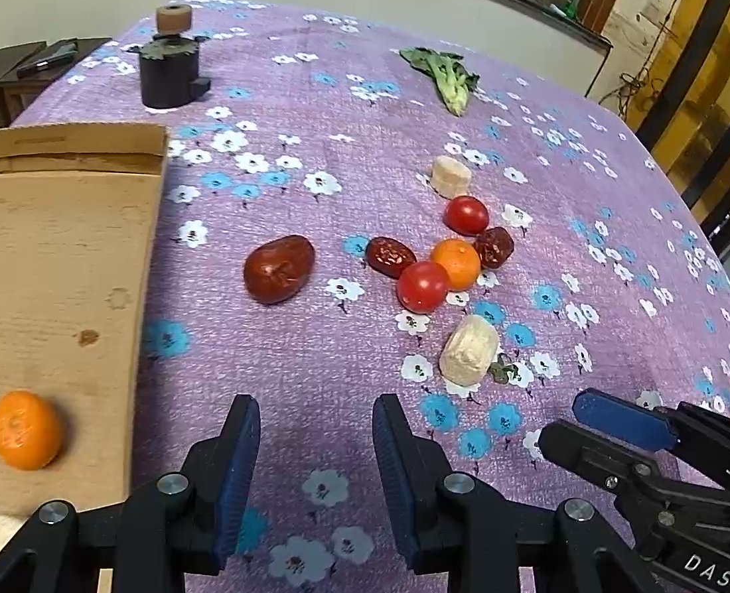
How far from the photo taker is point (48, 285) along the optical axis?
17.5 cm

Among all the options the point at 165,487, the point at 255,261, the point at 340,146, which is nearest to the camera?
the point at 165,487

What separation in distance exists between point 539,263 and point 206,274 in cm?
24.4

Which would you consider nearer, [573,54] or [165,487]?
[165,487]

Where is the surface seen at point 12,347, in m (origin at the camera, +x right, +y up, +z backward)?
(-0.175, -0.026, -0.148)

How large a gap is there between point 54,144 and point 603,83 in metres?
1.688

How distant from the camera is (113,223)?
0.215m

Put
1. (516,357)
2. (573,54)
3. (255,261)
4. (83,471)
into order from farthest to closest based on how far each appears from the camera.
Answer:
(573,54)
(516,357)
(255,261)
(83,471)

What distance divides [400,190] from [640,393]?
246mm

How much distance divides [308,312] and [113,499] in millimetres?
138

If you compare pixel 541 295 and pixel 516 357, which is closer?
pixel 516 357

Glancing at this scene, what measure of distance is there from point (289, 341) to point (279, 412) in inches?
1.54

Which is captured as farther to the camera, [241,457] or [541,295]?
[541,295]

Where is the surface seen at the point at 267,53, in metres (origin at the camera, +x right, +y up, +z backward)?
(-0.108, 0.291, -0.416)

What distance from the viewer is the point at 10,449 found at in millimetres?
107

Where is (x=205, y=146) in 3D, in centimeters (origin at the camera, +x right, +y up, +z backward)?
(-12.0, 11.7, -28.3)

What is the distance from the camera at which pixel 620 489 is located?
116mm

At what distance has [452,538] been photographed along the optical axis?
0.222ft

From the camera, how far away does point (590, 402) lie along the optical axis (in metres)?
0.178

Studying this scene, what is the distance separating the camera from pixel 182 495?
2.75 inches

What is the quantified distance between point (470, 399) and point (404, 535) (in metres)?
0.151

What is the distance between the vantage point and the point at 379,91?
416 mm

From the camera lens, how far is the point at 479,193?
0.328 meters
